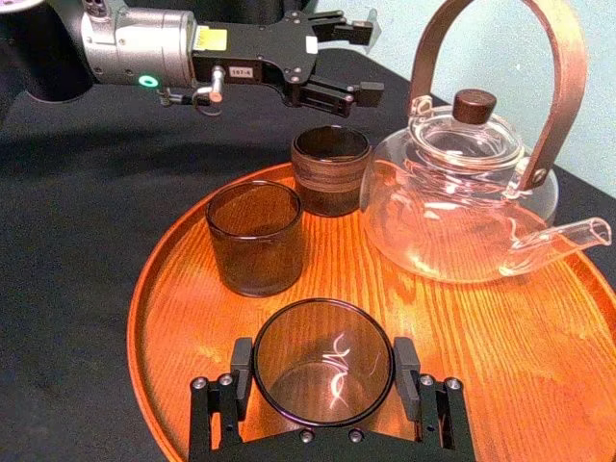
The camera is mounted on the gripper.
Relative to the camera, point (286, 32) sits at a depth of thirty-two centimetres.
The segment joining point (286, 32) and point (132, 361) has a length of twenty-eight centimetres.
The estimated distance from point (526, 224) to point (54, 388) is thirty-one centimetres.
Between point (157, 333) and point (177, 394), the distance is five centimetres.
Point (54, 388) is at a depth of twenty-three centimetres.
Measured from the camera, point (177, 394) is twenty-two centimetres away.
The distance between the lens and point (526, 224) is twenty-five centimetres.
